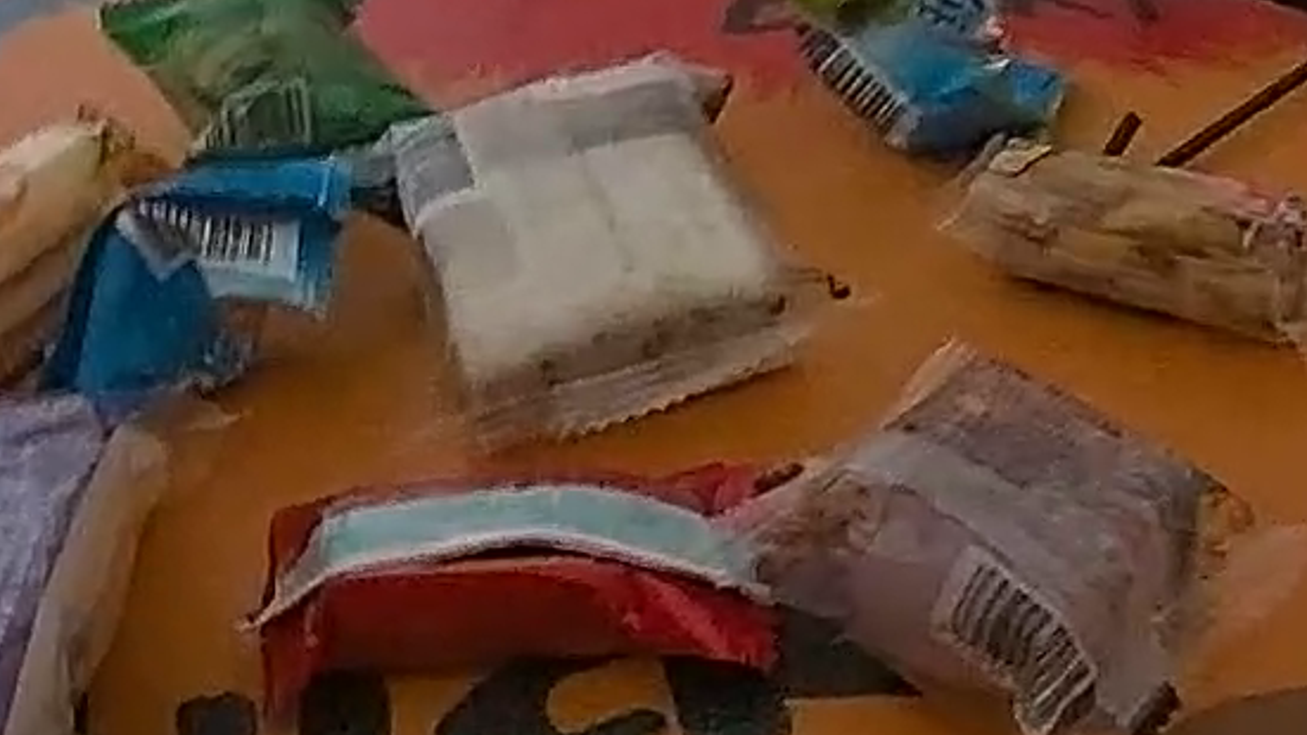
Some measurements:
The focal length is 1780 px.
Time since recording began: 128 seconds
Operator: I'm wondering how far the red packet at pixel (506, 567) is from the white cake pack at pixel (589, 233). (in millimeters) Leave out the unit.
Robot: 64
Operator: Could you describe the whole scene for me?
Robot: A number of wrapped packets lie spread over a mostly orange surface with dark markings near the bottom. Some wrappers are blue, green or red, while others are see-through, and a few show barcodes. The picture is a little blurry and some packets are cut off at the edges.
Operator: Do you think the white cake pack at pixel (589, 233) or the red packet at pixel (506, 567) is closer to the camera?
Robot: red packet
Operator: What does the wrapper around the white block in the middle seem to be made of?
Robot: Clear plastic film
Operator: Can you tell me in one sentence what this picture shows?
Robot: Several small wrapped packets in various colours are scattered across an orange surface with some red and black areas.
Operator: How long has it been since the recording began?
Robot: It has been 128 seconds since the recording began.
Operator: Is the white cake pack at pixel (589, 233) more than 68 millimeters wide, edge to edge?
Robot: No.
